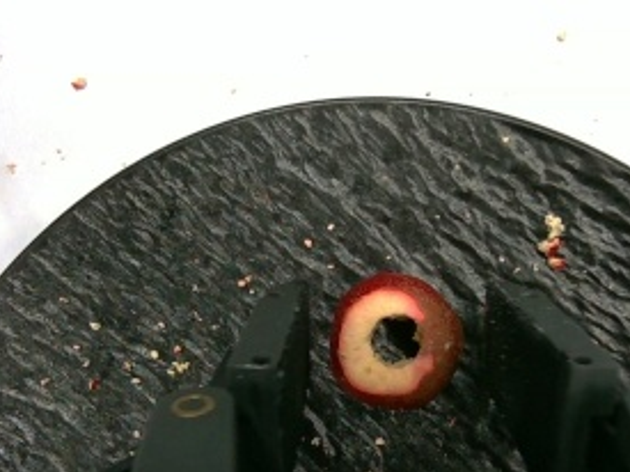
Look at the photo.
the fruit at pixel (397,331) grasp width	2.7 cm.
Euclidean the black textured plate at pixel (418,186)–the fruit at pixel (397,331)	3.7 cm.
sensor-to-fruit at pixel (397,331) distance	10.5 cm.
